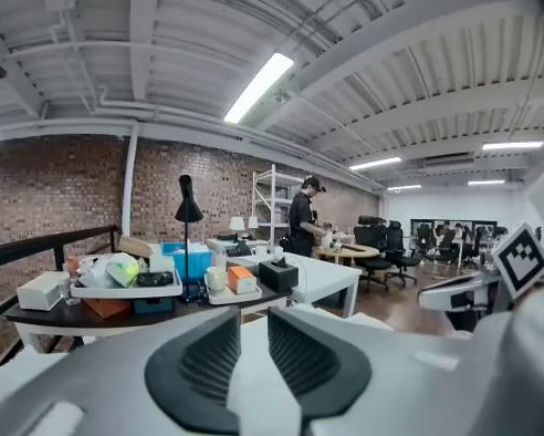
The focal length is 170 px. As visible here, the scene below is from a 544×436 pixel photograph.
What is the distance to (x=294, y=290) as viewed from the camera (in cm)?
75.8

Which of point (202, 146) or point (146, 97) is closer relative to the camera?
point (146, 97)

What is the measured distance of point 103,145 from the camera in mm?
1678

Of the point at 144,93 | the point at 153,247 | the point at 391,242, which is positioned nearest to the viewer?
the point at 153,247

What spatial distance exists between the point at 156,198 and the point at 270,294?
237.5 cm

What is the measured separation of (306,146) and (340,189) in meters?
1.84

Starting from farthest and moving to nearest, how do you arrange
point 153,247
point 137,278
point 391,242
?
point 391,242
point 153,247
point 137,278

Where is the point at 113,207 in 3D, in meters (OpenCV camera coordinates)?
(-2.269, -0.182, 1.801)

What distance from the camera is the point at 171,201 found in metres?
2.32

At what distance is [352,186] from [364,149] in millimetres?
1546

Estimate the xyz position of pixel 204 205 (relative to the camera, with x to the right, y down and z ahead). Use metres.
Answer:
(-1.121, -0.220, 2.631)

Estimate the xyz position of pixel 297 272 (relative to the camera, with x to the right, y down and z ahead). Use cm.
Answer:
(12.8, 26.2, 78.6)

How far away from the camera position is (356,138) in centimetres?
306.5

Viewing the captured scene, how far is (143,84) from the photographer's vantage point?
4.470 feet

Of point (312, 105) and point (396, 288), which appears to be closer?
point (312, 105)

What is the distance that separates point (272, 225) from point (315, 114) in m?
2.12

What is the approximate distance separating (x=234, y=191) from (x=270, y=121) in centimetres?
134.3

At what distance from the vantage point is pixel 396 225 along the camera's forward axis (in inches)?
120.16

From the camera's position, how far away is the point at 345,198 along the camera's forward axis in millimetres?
5144

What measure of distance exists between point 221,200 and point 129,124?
76.18 inches

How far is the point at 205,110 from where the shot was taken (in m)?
2.46

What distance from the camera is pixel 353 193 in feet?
17.93
